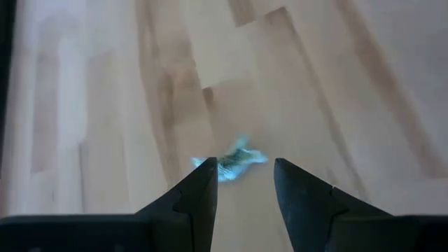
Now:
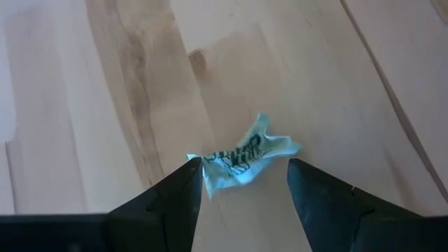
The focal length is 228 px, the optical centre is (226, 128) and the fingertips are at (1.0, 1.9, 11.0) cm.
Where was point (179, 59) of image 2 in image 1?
[196, 92]
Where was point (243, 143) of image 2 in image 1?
[229, 152]
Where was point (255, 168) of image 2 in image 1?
[237, 170]
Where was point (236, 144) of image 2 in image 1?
[225, 153]
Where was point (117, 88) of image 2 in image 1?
[154, 109]
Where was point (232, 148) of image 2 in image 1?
[223, 155]
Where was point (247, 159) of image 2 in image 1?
[231, 164]
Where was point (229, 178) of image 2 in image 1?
[220, 175]
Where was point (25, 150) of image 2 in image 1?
[90, 152]
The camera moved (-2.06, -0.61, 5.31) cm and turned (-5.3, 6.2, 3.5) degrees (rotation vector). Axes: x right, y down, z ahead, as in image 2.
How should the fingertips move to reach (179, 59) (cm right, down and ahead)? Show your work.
In image 1: (196, 92)
Lens distortion: small
Without the rotation = (196, 92) rotated by (5.3, -6.2, -3.5) degrees = (167, 72)
Shift in y = 72 - 59 = 13 px
Pixels from centre = 72 - 128 = -56 px
Depth = (focal length × move down - pixels from centre × move ahead) / shift = (228 × (-0.61) - (-56) × 5.31) / 13 = (-139.08 - (-297.36)) / 13 = 158.28 / 13 = 12.2 cm
Right of the camera = (x - centre x) × depth / focal length = (179 - 226) × 12.2 / 228 = -2.5 cm
Down from the camera = (y - centre y) × depth / focal length = (59 - 128) × 12.2 / 228 = -3.7 cm
From the fingertips = (right, down, depth) - fingertips = (-2.5, -3.7, 12.2) - (1.0, 1.9, 11.0) = (-3.5, -5.6, 1.2) cm
Between the fingers? no
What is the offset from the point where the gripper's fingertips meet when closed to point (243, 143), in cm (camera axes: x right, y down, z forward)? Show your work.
In image 1: (229, 152)
Lens distortion: small
Without the rotation = (229, 152) rotated by (5.3, -6.2, -3.5) degrees = (205, 131)
Shift in x = 205 - 243 = -38 px
Pixels from centre = 205 - 226 = -21 px
Depth = (focal length × move right - pixels from centre × move ahead) / shift = (228 × (-2.06) - (-21) × 5.31) / (-38) = (-469.68 - (-111.51)) / (-38) = -358.17 / (-38) = 9.4 cm
Right of the camera = (x - centre x) × depth / focal length = (243 - 226) × 9.4 / 228 = 0.7 cm
Down from the camera = (y - centre y) × depth / focal length = (143 - 128) × 9.4 / 228 = 0.6 cm
From the fingertips = (right, down, depth) - fingertips = (0.7, 0.6, 9.4) - (1.0, 1.9, 11.0) = (-0.3, -1.3, -1.6) cm
Between the fingers? maybe
